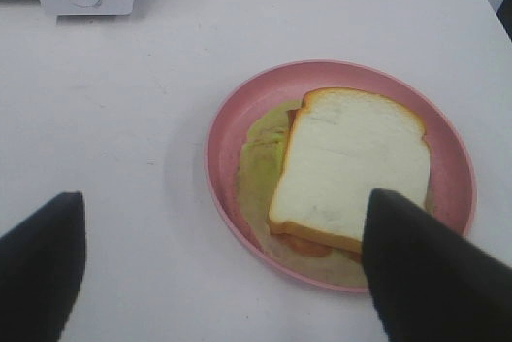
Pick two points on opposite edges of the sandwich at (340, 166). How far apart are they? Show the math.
Physical size ≈ 10.1 cm
Opposite edges: (287, 150), (427, 192)
Size in the image = √((427 - 287)² + (192 - 150)²) = 146 px
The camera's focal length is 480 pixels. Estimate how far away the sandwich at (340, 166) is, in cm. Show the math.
Depth = focal length × physical size / size in the image = 480 × 10.1 / 146 = 33.2 cm
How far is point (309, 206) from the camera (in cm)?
33.7
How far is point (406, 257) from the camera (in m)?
0.098
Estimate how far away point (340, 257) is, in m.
0.345
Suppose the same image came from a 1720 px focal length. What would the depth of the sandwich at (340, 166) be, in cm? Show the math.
Depth = focal length × physical size / size in the image = 1720 × 10.1 / 146 = 119.0 cm
